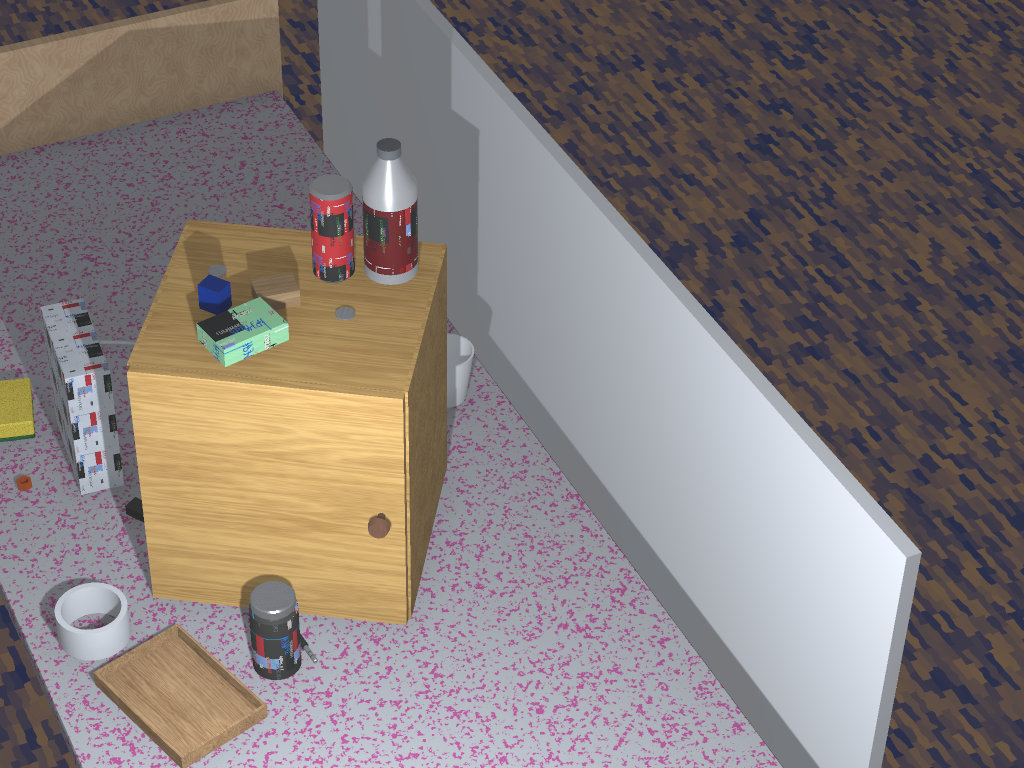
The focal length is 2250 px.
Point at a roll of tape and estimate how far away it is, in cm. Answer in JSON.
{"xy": [93, 638], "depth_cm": 282.1}
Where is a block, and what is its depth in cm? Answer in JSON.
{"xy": [277, 290], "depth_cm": 277.5}
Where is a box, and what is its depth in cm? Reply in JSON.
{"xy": [242, 331], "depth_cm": 270.5}
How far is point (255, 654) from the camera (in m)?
2.81
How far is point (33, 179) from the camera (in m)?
3.66
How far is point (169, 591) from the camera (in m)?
2.92
